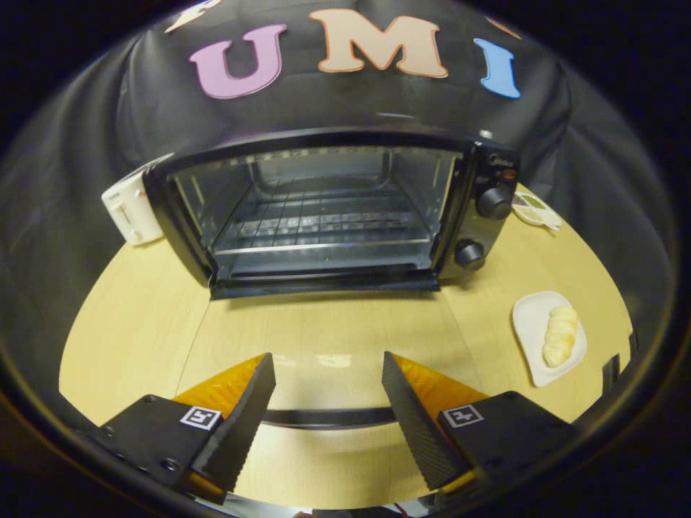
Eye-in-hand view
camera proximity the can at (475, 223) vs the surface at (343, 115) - No can visible.
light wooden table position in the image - (141, 324)
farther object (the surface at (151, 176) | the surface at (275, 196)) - The surface at (275, 196).
